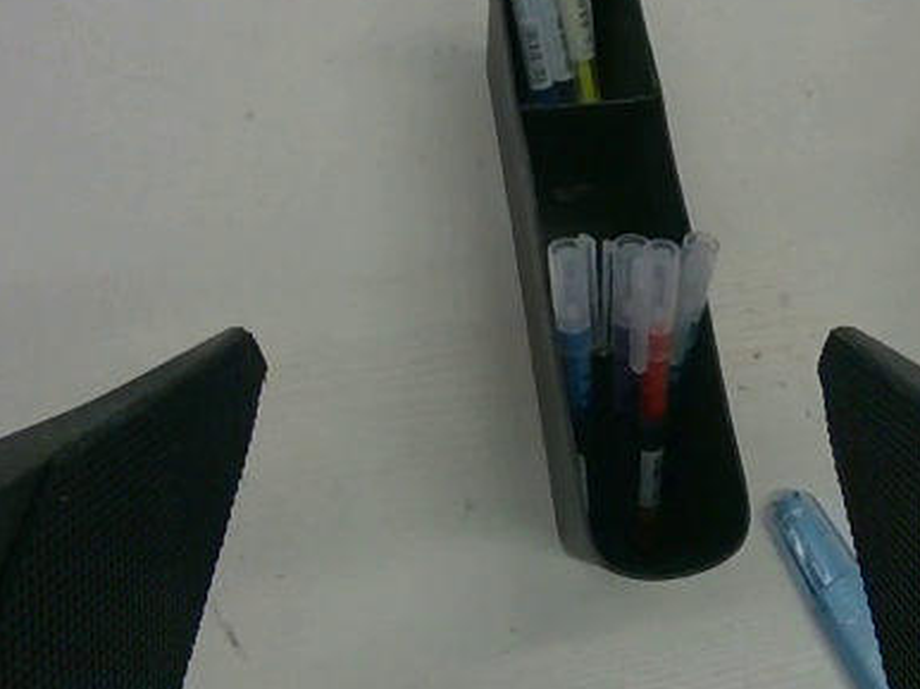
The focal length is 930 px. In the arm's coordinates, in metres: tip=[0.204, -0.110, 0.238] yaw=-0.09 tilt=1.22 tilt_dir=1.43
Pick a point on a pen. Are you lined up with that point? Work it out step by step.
Pen: pixel (818, 554)
Where the gripper would land if it went straight down: (475, 518)
Offset right in the image ≈ 0.135 m
Offset up in the image ≈ -0.013 m
Image right, in the arm's axes = (cos(yaw), sin(yaw)) = (cos(-0.09), sin(-0.09)) = (0.996, -0.090)
Image up, in the arm's axes = (-sin(yaw), cos(yaw)) = (0.090, 0.996)
Move = offset right * image right + offset up * image up = 0.135 * (0.996, -0.090) + (-0.013) * (0.090, 0.996) = (0.133, -0.025) m
Goal = tip + move = (0.204, -0.110) + (0.133, -0.025) = (0.337, -0.135) m
Distance to move = sqrt(0.133^2 + (-0.025)^2) = 0.135 m
Lined up (within 0.02 m)? 0.135 >= 0.02, so no
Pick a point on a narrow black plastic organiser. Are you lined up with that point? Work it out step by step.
Narrow black plastic organiser: pixel (592, 170)
Where the gripper would land if it went straight down: (475, 518)
Offset right in the image ≈ 0.040 m
Offset up in the image ≈ 0.128 m
Image right, in the arm's axes = (cos(yaw), sin(yaw)) = (cos(-0.09), sin(-0.09)) = (0.996, -0.090)
Image up, in the arm's axes = (-sin(yaw), cos(yaw)) = (0.090, 0.996)
Move = offset right * image right + offset up * image up = 0.040 * (0.996, -0.090) + 0.128 * (0.090, 0.996) = (0.051, 0.124) m
Goal = tip + move = (0.204, -0.110) + (0.051, 0.124) = (0.255, 0.014) m
Distance to move = sqrt(0.051^2 + 0.124^2) = 0.134 m
Lined up (within 0.02 m)? 0.134 >= 0.02, so no
